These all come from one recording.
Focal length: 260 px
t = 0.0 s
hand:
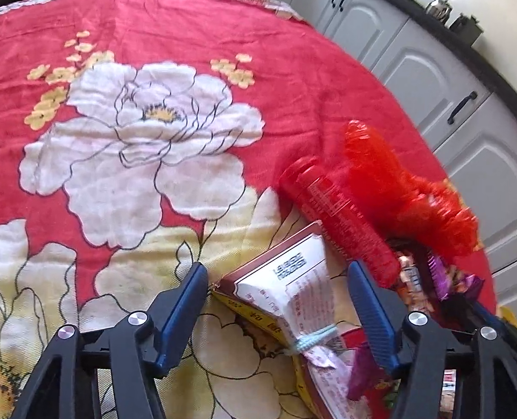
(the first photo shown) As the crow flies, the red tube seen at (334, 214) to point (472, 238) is 12.2 cm.
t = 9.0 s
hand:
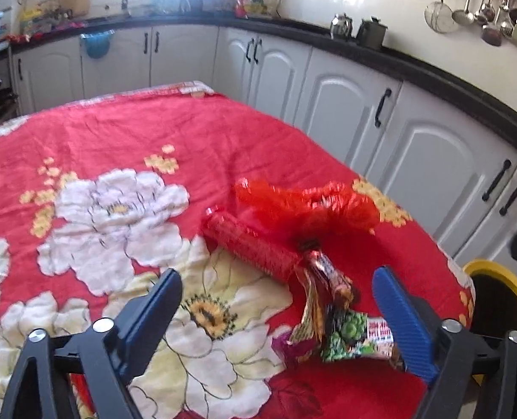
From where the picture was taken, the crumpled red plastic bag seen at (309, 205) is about 23.6 cm away.
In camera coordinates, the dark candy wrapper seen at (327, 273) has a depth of 21.2 cm.
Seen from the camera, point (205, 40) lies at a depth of 132.1 cm.
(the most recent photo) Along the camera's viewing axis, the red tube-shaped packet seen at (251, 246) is 21.3 cm out.
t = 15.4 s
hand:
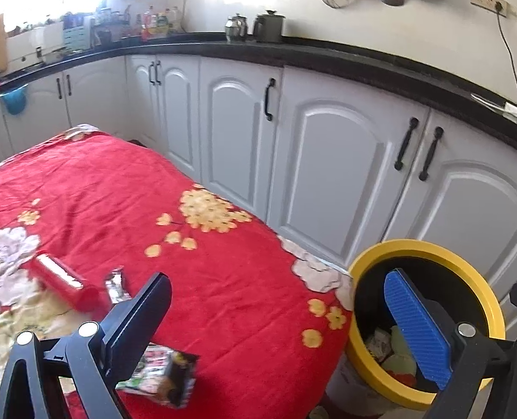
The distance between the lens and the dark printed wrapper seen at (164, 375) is 13.9 cm.
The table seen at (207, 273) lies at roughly 24.3 cm from the camera.
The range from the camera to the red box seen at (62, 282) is 18.3 cm.
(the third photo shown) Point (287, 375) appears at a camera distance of 17.2 cm.
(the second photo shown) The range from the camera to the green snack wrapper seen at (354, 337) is 17.1 cm.
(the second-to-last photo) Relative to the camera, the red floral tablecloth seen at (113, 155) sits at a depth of 31.3 cm.
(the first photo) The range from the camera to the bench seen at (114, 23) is 20.9 cm.
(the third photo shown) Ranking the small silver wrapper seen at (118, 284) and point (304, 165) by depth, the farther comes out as point (304, 165).
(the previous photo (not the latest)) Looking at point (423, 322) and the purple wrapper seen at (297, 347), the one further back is the purple wrapper seen at (297, 347).
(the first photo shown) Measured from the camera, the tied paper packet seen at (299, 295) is 10.1 cm away.
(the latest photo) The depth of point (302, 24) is 104.0 cm.
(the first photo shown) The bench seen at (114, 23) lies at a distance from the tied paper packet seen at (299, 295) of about 32.7 cm.
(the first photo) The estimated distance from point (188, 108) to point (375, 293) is 16.7 cm.
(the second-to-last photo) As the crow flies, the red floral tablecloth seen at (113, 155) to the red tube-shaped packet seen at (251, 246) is 24.0 cm.
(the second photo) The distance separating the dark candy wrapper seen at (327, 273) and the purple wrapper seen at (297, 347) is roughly 7.6 cm.
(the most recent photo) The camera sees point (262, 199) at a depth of 92.4 cm.
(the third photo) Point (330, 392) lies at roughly 38.6 cm from the camera.
